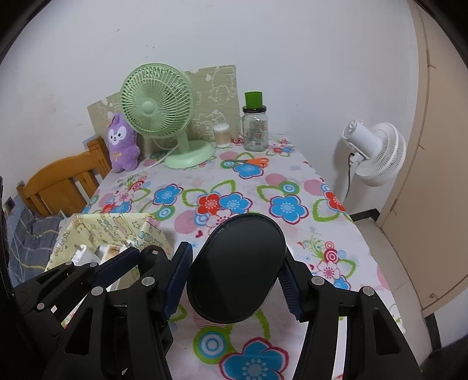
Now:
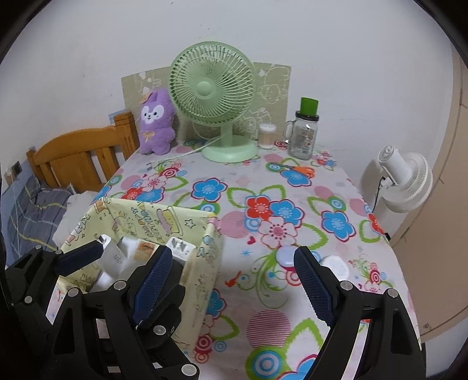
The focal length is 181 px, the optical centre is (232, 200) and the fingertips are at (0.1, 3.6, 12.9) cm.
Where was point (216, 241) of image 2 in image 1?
[155, 236]
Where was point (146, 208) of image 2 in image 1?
[106, 218]
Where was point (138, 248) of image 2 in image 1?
[108, 251]
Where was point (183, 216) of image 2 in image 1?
[129, 219]
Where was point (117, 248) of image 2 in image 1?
[93, 254]
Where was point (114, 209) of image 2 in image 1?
[87, 222]
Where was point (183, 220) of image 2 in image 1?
[131, 222]
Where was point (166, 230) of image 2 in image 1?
[124, 233]
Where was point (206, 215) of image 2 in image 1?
[144, 216]
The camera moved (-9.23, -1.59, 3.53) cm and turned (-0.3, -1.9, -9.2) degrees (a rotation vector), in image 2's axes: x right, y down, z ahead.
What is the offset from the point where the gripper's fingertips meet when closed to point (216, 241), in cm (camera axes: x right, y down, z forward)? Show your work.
Same point in image 1: (155, 236)
Lens distortion: too large to triangulate
Depth by eye ≈ 21.0 cm
Right of the camera = (x - centre x) * depth / focal length = (216 - 232) * 21.0 / 181 = -1.9 cm
Down from the camera = (y - centre y) * depth / focal length = (241 - 200) * 21.0 / 181 = 4.8 cm
Offset = (right, down, depth) - fingertips = (-1.9, 4.8, 21.0) - (0.1, 3.6, 12.9) = (-2.0, 1.2, 8.1) cm
Between the fingers? no
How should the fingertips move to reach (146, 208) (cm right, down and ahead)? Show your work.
Same point in image 1: (106, 218)
Lens distortion: too large to triangulate
Depth by eye ≈ 22.2 cm
Right of the camera ≈ -11.6 cm
Down from the camera ≈ 1.1 cm
Offset = (right, down, depth) - fingertips = (-11.6, 1.1, 22.2) - (0.1, 3.6, 12.9) = (-11.7, -2.5, 9.3) cm
Between the fingers? no
